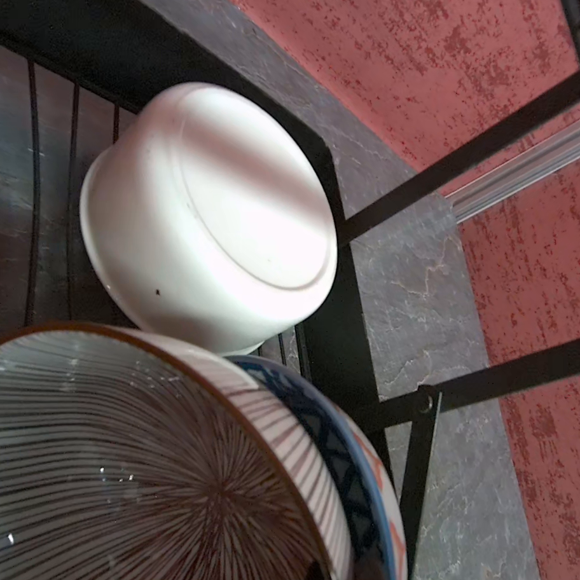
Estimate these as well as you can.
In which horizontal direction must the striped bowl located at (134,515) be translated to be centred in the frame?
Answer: right
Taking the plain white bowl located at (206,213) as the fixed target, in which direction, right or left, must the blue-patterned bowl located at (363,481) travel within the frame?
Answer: left
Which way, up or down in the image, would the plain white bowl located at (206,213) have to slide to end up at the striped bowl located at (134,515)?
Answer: down
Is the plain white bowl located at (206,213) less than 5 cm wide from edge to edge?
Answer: Nope
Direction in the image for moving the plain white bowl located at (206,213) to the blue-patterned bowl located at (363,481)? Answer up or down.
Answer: down
